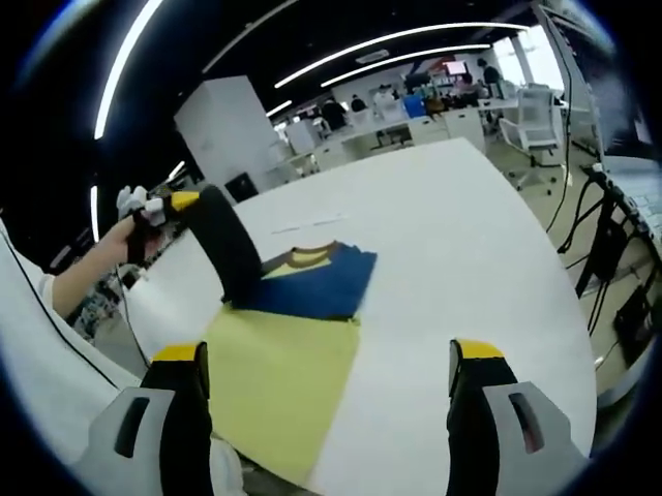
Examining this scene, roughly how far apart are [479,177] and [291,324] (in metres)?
0.590

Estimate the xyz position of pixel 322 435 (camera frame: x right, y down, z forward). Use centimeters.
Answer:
(-0.7, 21.2, 18.1)

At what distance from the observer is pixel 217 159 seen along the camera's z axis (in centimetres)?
296.9

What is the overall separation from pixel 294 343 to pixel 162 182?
6309 millimetres

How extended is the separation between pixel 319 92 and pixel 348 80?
3.292ft

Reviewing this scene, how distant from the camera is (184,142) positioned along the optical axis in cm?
295.2

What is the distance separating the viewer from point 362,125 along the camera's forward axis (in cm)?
215.0

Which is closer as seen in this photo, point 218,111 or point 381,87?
point 218,111

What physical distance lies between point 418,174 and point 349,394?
25.74 inches

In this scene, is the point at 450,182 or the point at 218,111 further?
the point at 218,111

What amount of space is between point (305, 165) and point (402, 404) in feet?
13.204

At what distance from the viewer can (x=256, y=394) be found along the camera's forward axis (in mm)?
257

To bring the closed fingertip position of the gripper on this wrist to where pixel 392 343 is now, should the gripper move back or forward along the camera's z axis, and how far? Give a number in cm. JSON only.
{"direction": "forward", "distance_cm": 12.4}

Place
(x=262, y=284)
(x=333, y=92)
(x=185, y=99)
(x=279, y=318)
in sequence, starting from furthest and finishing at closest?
(x=333, y=92)
(x=185, y=99)
(x=262, y=284)
(x=279, y=318)

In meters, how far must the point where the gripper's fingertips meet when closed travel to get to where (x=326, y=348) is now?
0.181

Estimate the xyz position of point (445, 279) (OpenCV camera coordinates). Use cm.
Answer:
(17.5, 4.7, 29.3)

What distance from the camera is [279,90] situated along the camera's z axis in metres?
4.975

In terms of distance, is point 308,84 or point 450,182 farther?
point 308,84

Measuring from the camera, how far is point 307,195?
92.6 centimetres

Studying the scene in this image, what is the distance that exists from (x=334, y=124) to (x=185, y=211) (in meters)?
4.637

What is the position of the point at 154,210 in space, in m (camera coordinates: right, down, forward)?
(-0.277, -0.061, 0.267)

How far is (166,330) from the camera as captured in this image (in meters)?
0.512

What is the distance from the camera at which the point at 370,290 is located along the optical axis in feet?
1.131

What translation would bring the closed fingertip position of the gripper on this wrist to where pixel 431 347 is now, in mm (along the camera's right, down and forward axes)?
(113, 63, 94)

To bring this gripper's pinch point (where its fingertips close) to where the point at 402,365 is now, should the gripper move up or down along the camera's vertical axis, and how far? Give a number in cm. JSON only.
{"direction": "down", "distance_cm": 8.3}

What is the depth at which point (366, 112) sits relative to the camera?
2.044 m

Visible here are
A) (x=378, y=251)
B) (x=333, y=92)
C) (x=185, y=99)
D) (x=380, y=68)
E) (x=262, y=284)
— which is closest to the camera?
(x=378, y=251)
